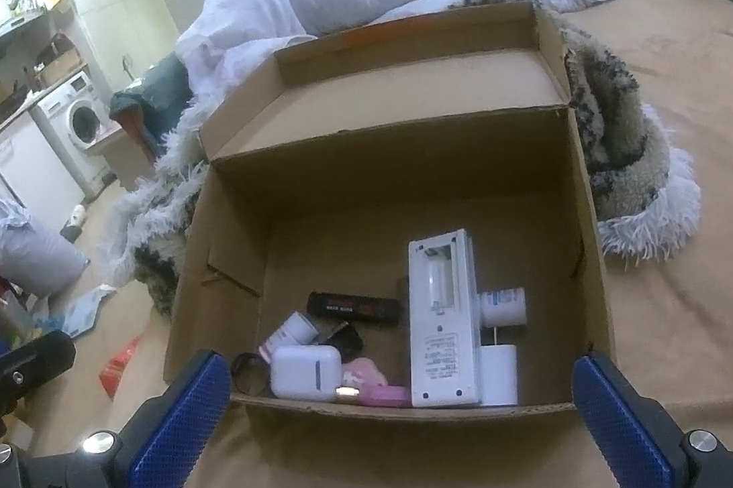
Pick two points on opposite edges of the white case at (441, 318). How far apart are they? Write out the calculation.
True size ≈ 4.7 cm
Edge pixels: (409, 319), (479, 317)
Apparent size = √((479 − 409)² + (319 − 317)²) = 70 px
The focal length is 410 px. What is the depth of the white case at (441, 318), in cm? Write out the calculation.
Depth = focal length × true size ÷ apparent size = 410 × 4.7 ÷ 70 = 27.5 cm
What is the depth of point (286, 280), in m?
0.362
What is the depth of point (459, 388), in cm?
24.1
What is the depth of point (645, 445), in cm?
6.4
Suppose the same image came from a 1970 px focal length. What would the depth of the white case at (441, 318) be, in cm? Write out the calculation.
Depth = focal length × true size ÷ apparent size = 1970 × 4.7 ÷ 70 = 132.3 cm
